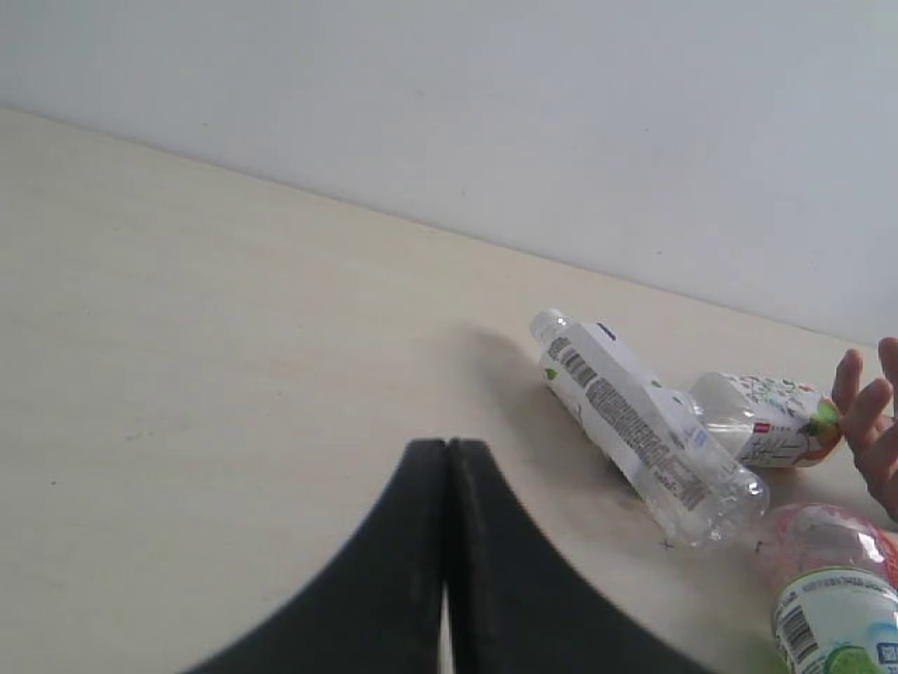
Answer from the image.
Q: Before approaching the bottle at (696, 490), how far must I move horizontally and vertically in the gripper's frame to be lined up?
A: Right: 14.5 centimetres and down: 17.3 centimetres
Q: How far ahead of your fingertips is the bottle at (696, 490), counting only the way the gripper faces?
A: 24.4 centimetres
